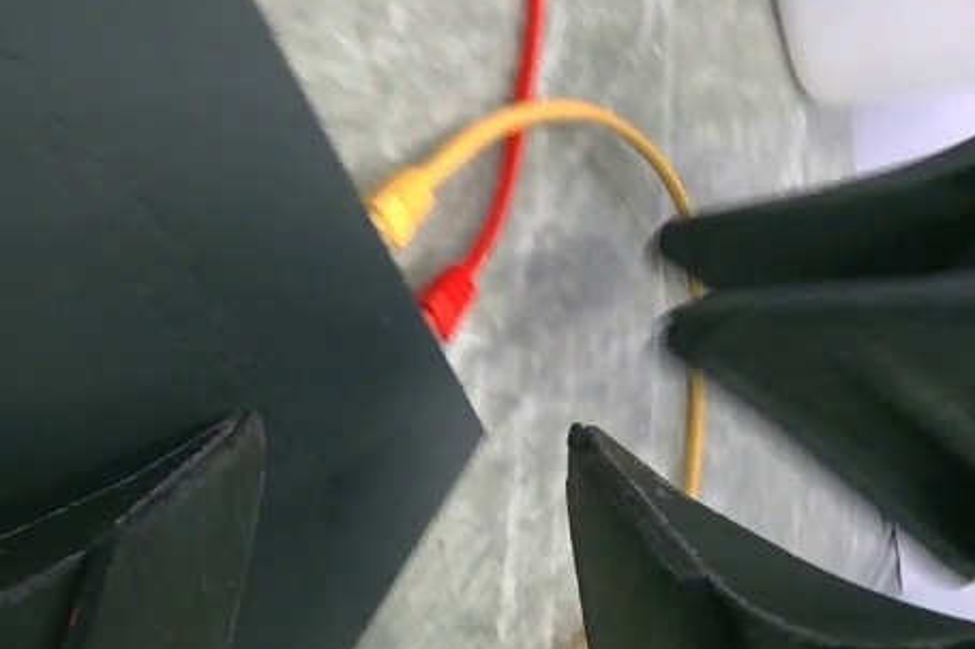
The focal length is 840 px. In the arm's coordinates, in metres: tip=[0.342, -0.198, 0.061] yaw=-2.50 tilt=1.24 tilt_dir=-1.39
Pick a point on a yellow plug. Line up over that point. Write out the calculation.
Yellow plug: pixel (399, 206)
Where the gripper would land: (306, 439)
Gap right in the image: about 0.033 m
Gap up in the image: about 0.056 m
Image right, in the arm's axes = (cos(yaw), sin(yaw)) = (cos(-2.50), sin(-2.50)) = (-0.801, -0.598)
Image up, in the arm's axes = (-sin(yaw), cos(yaw)) = (0.598, -0.801)
Move = gap right * image right + gap up * image up = 0.033 * (-0.801, -0.598) + 0.056 * (0.598, -0.801) = (0.007, -0.065) m
New position = tip + move = (0.342, -0.198) + (0.007, -0.065) = (0.349, -0.263) m
Length of the move = sqrt(0.007^2 + (-0.065)^2) = 0.065 m
Lined up before the move (within 0.02 m)? 0.065 >= 0.02, so no
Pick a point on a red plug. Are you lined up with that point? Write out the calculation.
Red plug: pixel (448, 296)
Where the gripper would land: (306, 439)
Gap right in the image: about 0.057 m
Gap up in the image: about 0.038 m
Image right, in the arm's axes = (cos(yaw), sin(yaw)) = (cos(-2.50), sin(-2.50)) = (-0.801, -0.598)
Image up, in the arm's axes = (-sin(yaw), cos(yaw)) = (0.598, -0.801)
Move = gap right * image right + gap up * image up = 0.057 * (-0.801, -0.598) + 0.038 * (0.598, -0.801) = (-0.023, -0.065) m
New position = tip + move = (0.342, -0.198) + (-0.023, -0.065) = (0.319, -0.263) m
Length of the move = sqrt((-0.023)^2 + (-0.065)^2) = 0.069 m
Lined up (within 0.02 m)? 0.069 >= 0.02, so no
